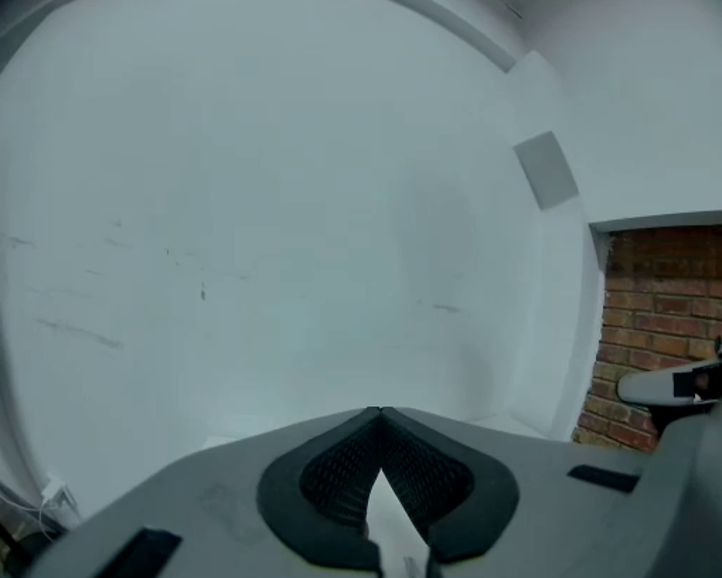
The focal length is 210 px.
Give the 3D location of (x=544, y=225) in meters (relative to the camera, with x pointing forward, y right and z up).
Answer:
(0.555, 0.596, 0.219)

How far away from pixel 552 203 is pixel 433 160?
1.517ft

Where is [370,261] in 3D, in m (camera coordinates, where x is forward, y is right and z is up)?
(0.387, 0.017, 0.051)

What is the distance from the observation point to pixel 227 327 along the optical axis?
0.311 metres

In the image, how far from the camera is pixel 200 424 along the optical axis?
0.937 ft

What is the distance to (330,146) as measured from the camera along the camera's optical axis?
0.362 metres

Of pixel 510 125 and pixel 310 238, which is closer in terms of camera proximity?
pixel 310 238

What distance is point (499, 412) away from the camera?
0.513 m

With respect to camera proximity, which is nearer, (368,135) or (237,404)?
(237,404)

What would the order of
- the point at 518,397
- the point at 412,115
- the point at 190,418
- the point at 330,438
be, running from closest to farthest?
the point at 330,438
the point at 190,418
the point at 412,115
the point at 518,397

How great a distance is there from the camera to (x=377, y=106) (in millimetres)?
390

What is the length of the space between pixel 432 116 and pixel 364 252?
1.313ft

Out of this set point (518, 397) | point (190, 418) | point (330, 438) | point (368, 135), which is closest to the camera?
point (330, 438)

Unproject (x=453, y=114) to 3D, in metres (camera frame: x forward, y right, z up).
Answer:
(0.459, 0.239, 0.475)

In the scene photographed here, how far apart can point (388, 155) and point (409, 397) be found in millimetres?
506

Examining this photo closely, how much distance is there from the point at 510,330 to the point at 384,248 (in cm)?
43.8

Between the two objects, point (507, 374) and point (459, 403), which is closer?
point (459, 403)

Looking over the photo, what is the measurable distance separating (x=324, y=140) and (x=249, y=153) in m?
0.135

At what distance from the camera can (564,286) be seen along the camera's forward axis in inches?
18.43

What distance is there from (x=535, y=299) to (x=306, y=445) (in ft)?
2.413

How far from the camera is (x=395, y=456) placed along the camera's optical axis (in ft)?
0.262

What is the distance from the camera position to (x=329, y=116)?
1.177ft

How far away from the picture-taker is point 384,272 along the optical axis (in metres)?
0.395
